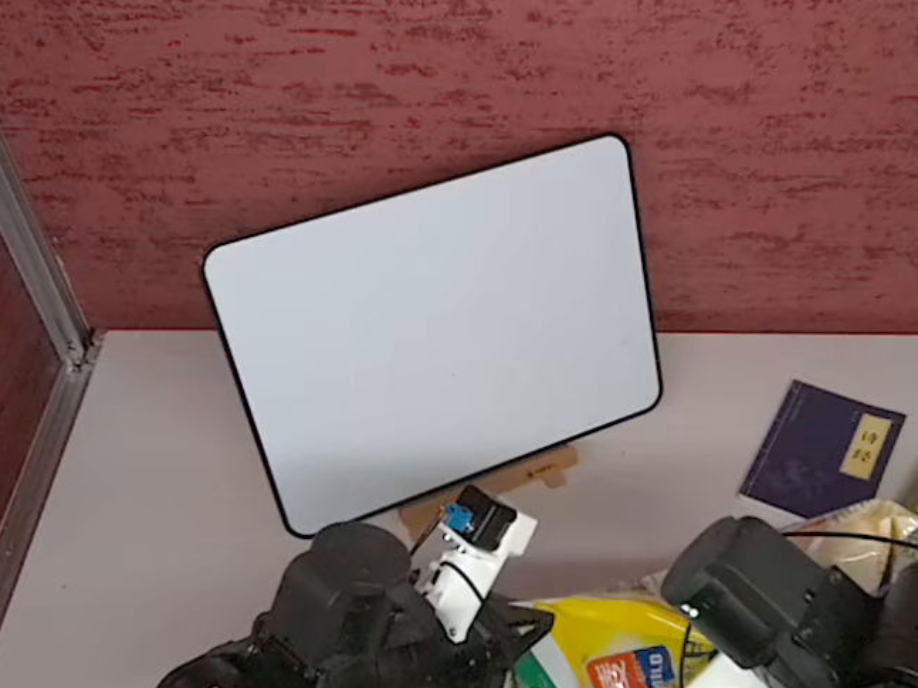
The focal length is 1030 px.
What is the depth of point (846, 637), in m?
0.505
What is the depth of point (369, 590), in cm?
55.4
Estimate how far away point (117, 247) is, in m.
1.172
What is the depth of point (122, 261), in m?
1.187
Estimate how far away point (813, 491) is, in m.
1.086
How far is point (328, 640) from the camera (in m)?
0.557
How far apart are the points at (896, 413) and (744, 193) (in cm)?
30.2
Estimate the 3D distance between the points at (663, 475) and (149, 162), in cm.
63.6
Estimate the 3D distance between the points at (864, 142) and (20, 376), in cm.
95.8
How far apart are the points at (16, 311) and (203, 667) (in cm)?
75.2
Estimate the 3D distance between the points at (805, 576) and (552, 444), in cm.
56.9
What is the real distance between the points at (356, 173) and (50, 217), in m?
0.354
